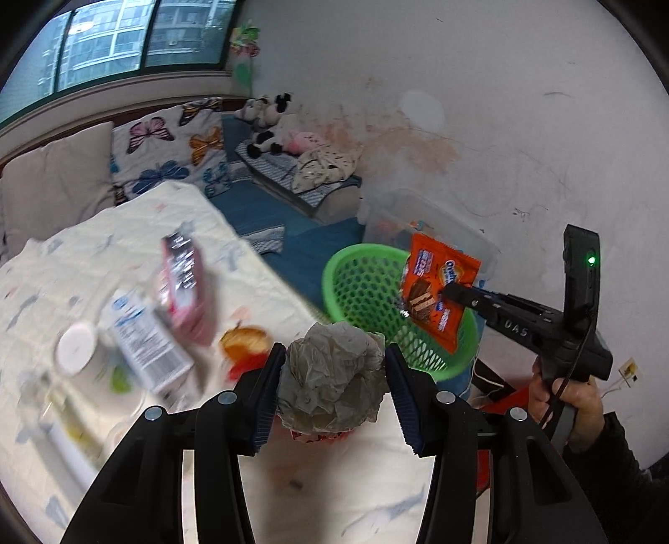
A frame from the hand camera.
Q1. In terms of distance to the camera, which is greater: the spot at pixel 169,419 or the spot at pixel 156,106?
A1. The spot at pixel 156,106 lies farther out.

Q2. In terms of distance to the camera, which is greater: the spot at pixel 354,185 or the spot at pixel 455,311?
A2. The spot at pixel 354,185 lies farther out.

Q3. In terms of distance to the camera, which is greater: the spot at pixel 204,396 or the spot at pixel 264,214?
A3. The spot at pixel 264,214 lies farther out.

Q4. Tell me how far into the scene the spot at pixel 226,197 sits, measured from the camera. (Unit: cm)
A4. The spot at pixel 226,197 sits about 108.4 centimeters away.

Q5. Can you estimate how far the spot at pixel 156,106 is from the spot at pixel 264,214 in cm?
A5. About 94.3 centimeters apart.

